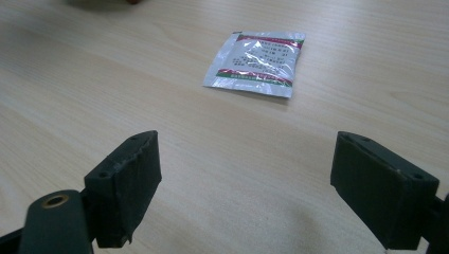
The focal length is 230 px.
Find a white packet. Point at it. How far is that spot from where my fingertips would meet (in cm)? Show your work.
Where the fingertips would meet: pixel (242, 140), depth ≈ 11.2 cm
White packet: pixel (253, 66), depth ≈ 18.1 cm
Forward = object depth - fingertip depth = 18.1 - 11.2 = 6.9 cm
Right of the fingertips ≈ 1.4 cm
Down from the fingertips ≈ -5.4 cm
Distance = √(forward² + right² + down²) = √(6.9² + 1.4² + (-5.4)²) = 8.9 cm
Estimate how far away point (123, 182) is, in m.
0.066
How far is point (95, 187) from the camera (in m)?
0.062
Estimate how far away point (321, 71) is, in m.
0.188
